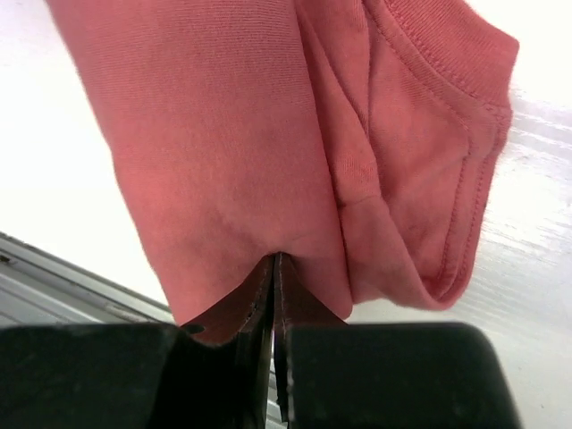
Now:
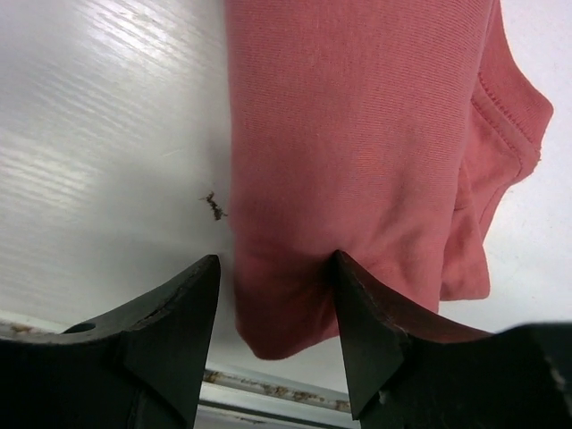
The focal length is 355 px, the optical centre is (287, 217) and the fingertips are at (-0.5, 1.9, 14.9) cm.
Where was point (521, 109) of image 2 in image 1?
[455, 51]
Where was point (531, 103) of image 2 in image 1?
[469, 39]
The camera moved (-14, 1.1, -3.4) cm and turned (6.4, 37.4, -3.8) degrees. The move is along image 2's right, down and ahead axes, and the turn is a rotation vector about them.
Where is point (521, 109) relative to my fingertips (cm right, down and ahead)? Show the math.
In image 1: (455, 51)
Lens distortion: small
With the camera's turn undone = (455, 51) rotated by (-6.4, -37.4, 3.8) degrees = (217, 112)
Parallax in x = 217 - 521 = -304 px
Pixels from centre = 217 - 287 = -70 px
Depth = (focal length * move right - pixels from centre * move ahead) / parallax = (355 * (-14) - (-70) * (-3.4)) / (-304) = (-4970 - 238) / (-304) = -5208 / (-304) = 17.1 cm
Right of the camera: about 11.4 cm
Down from the camera: about -5.3 cm
From the fingertips = (right, down, depth) - fingertips = (11.4, -5.3, 17.1) - (-0.5, 1.9, 14.9) = (11.9, -7.2, 2.2) cm
Would the fingertips close on that exact spot? no
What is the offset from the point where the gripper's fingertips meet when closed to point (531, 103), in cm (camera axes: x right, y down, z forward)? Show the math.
In image 1: (469, 39)
Lens distortion: small
With the camera's turn undone = (469, 39) rotated by (-6.4, -37.4, 3.8) degrees = (229, 105)
Parallax in x = 229 - 531 = -302 px
Pixels from centre = 229 - 287 = -58 px
Depth = (focal length * move right - pixels from centre * move ahead) / parallax = (355 * (-14) - (-58) * (-3.4)) / (-302) = (-4970 - 197.2) / (-302) = -5167.2 / (-302) = 17.1 cm
Right of the camera: about 11.9 cm
Down from the camera: about -5.6 cm
From the fingertips = (right, down, depth) - fingertips = (11.9, -5.6, 17.1) - (-0.5, 1.9, 14.9) = (12.4, -7.5, 2.2) cm
Would the fingertips close on that exact spot? no
